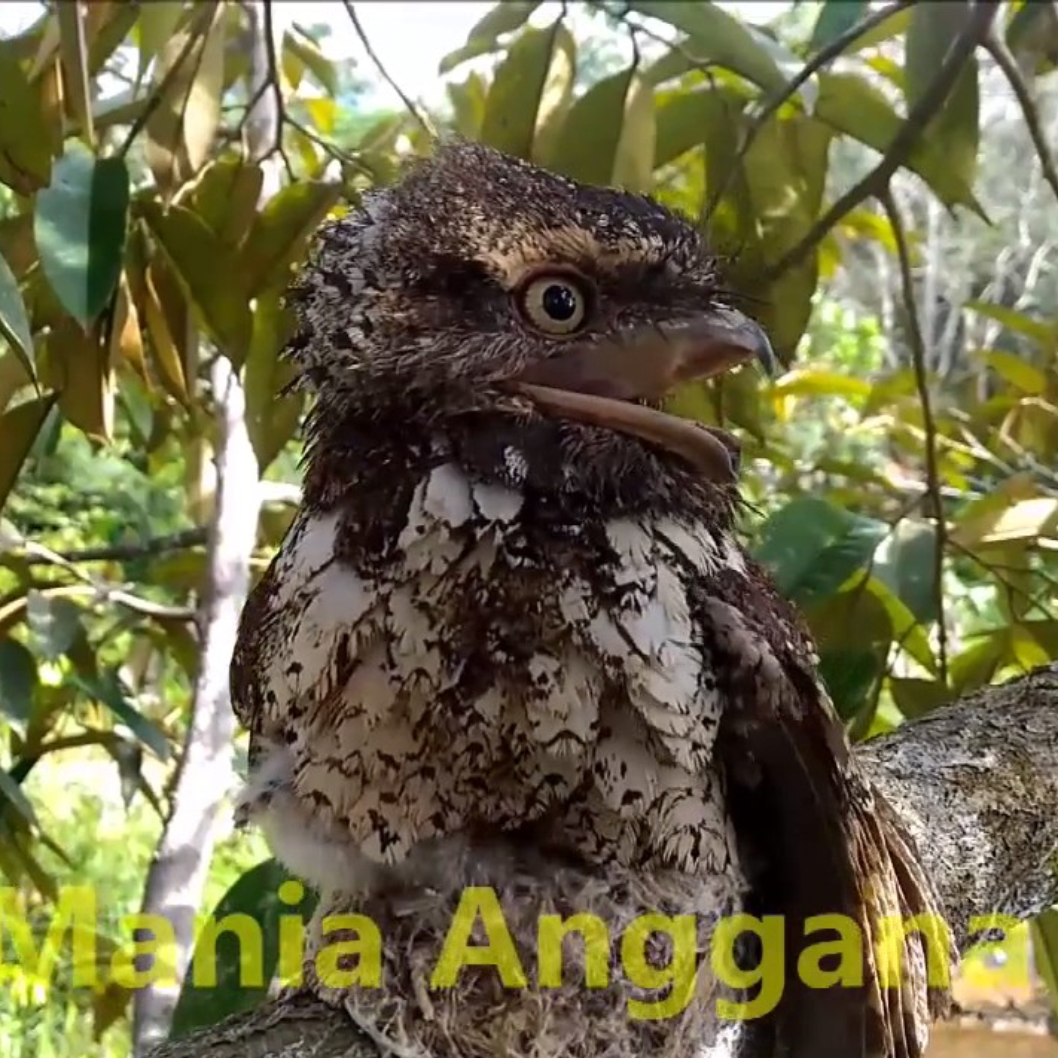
Operator: depth of the thin twig at (926, 426)
In inches, please.
Robot: The thin twig at (926, 426) sits about 12.7 in away.
Operator: What distance is the bird at (549, 642) from the camera at? In inches, please.
Robot: I'd estimate 8.0 in.
Operator: From the bird at (549, 642), how far is the thin twig at (926, 426)? In inches, please.
Robot: About 6.2 in.
